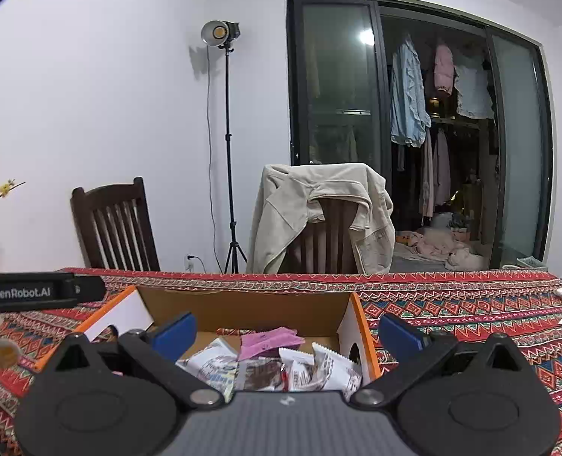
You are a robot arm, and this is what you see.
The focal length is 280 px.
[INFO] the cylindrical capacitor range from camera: No cylindrical capacitor visible
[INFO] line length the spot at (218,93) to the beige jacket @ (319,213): 43.7 inches
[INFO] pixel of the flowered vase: Not in this picture
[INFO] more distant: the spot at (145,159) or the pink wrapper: The spot at (145,159)
